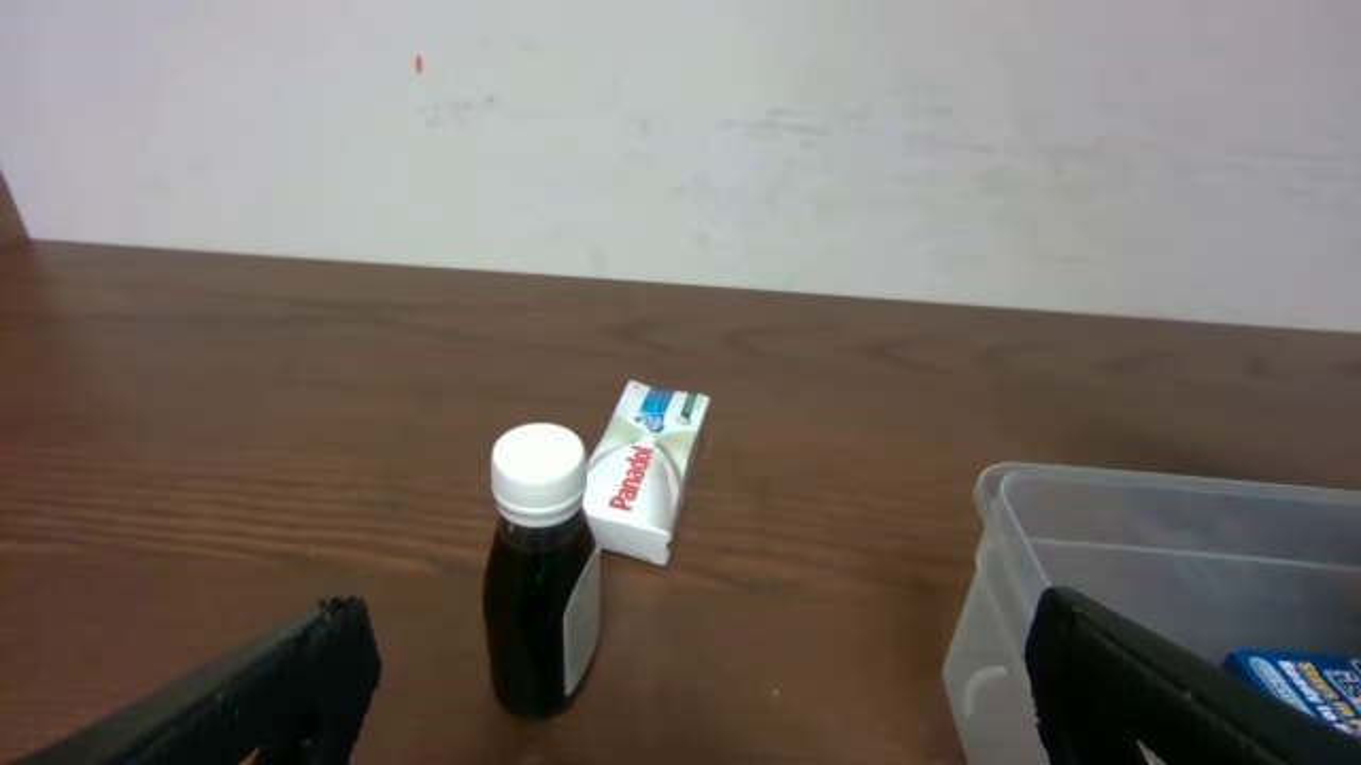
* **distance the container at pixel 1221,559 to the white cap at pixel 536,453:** 10.5 inches
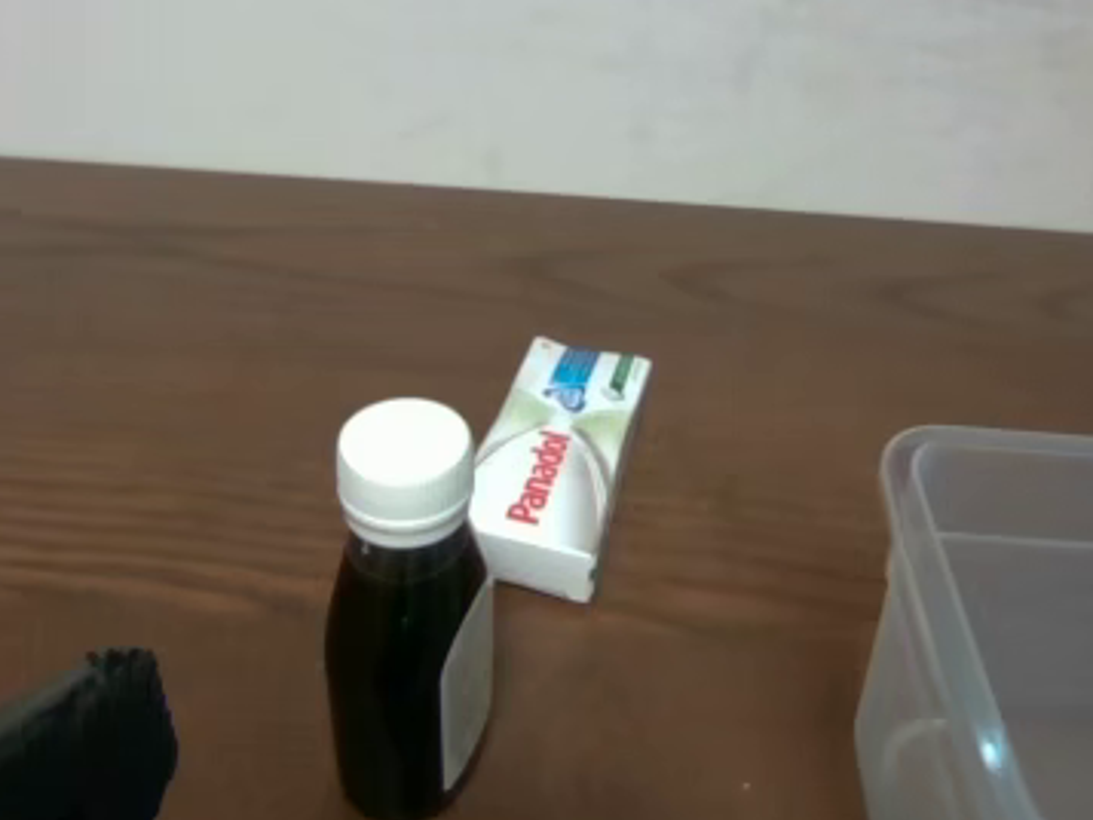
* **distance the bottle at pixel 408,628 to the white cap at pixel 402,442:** 1.7 inches
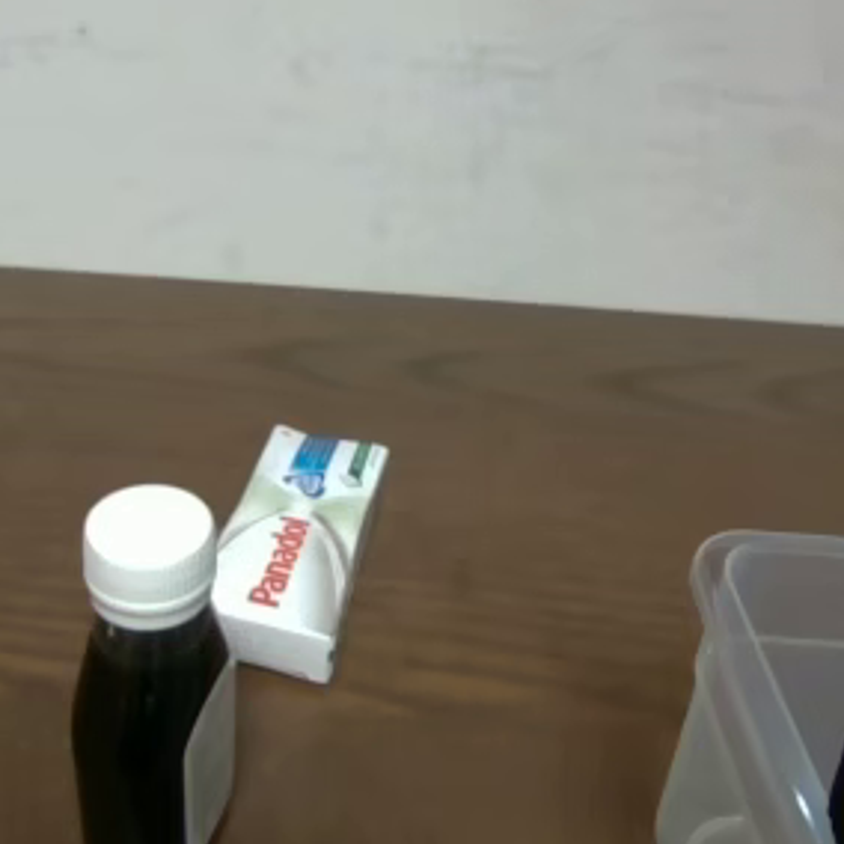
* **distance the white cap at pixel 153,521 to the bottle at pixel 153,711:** 1.8 inches
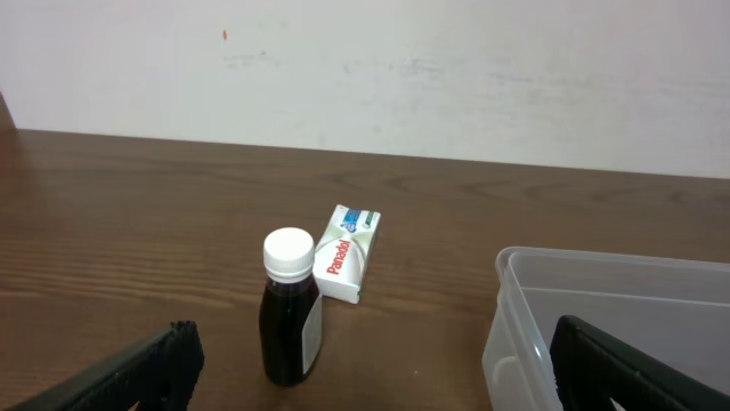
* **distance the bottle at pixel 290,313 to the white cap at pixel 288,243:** 1.7 inches
